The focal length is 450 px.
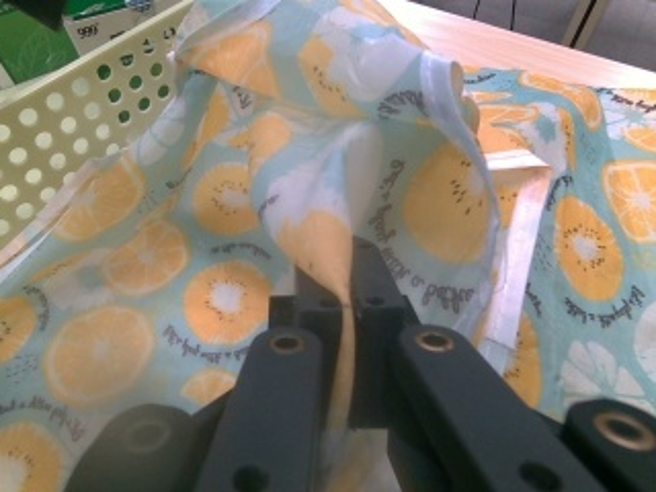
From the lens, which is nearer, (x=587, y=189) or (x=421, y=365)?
(x=421, y=365)

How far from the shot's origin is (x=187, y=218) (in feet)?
0.81

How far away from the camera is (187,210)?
0.802ft

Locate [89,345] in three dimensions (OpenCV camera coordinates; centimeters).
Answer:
(-11.8, 4.9, 21.0)

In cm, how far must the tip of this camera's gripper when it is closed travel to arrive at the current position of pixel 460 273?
5.0

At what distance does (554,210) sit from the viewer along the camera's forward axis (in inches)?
9.34

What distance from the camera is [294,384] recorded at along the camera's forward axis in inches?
2.40

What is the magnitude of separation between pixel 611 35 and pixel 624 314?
5.443 ft

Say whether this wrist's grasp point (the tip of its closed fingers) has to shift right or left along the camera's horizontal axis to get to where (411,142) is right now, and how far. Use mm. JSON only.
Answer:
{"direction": "right", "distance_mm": 24}

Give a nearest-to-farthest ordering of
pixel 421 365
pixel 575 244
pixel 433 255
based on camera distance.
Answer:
pixel 421 365 < pixel 433 255 < pixel 575 244

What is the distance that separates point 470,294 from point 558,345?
9.3cm

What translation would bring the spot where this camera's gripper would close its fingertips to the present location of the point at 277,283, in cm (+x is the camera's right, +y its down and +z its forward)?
(-2.6, 1.3, 11.6)

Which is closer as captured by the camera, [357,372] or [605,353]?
[357,372]

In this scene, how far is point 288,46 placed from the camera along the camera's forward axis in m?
0.14

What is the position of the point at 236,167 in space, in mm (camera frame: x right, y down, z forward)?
(-48, -42, 232)

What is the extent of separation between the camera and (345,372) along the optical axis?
0.08 metres

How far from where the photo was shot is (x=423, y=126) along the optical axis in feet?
0.41

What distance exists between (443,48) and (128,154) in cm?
28.1

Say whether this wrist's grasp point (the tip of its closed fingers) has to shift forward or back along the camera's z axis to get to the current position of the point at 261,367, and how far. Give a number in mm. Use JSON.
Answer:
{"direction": "back", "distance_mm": 48}

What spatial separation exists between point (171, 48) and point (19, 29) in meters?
0.16

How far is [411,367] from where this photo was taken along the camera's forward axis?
0.07 metres

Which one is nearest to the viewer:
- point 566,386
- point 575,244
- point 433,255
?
point 433,255

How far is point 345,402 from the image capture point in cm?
7.9

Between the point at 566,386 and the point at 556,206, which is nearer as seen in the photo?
the point at 566,386

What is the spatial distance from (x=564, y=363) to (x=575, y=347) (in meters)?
0.01

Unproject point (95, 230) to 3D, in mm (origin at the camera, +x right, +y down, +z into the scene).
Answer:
(-130, -9, 238)

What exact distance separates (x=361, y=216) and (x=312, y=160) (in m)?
0.02
